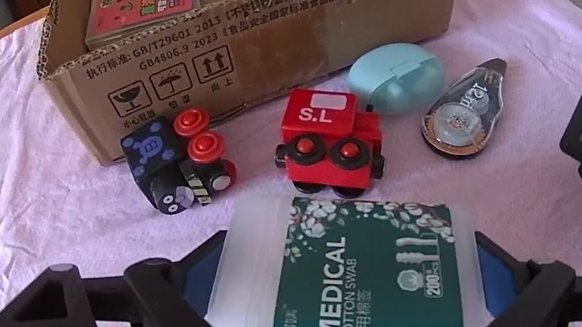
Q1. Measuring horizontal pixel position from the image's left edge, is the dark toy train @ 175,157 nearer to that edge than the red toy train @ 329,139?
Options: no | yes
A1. yes

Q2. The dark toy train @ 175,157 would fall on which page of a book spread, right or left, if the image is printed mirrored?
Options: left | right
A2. right

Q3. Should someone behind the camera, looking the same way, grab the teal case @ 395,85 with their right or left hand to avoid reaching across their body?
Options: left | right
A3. right

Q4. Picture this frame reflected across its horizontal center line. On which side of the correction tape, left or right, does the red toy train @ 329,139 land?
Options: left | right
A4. left

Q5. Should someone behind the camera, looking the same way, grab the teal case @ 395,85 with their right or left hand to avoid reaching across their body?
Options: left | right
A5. right

